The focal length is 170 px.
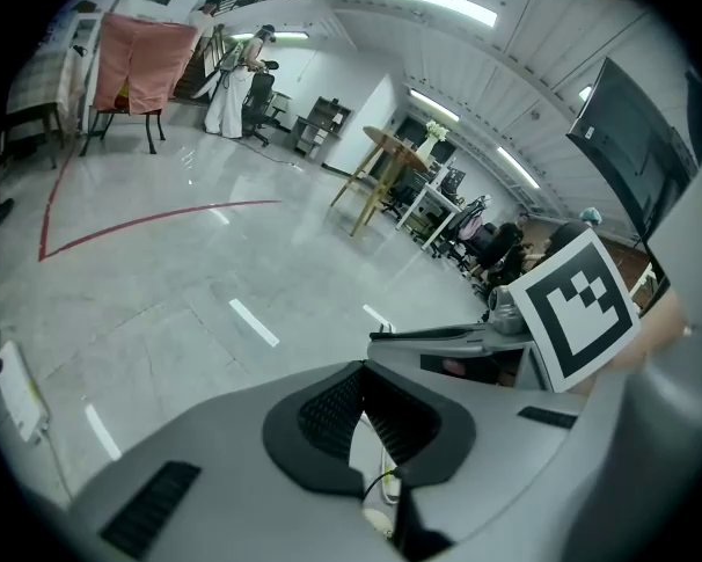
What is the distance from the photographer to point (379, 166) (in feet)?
15.751

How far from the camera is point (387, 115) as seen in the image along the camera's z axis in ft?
10.333

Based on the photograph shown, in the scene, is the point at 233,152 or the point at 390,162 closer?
the point at 390,162

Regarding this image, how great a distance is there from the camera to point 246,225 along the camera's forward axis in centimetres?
71.8

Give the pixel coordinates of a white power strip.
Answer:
(17, 391)

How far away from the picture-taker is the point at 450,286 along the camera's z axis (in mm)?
1851

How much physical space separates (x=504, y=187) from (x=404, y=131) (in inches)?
124.83

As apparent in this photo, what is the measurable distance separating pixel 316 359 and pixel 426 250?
2537 mm

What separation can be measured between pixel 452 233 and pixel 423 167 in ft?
5.154

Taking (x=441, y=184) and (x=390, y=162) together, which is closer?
(x=390, y=162)

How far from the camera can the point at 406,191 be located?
8.803ft

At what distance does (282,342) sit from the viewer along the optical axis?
1.513 ft

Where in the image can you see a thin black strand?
(372, 486)

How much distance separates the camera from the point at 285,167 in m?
1.787

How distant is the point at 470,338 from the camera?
0.105 metres

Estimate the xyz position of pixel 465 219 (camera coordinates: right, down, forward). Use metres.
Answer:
(1.627, -0.875, 2.144)

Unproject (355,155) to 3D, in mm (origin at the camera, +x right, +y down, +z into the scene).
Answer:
(79, -2987, 3631)

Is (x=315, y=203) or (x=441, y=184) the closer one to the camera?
(x=315, y=203)

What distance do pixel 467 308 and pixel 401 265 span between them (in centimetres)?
96.4
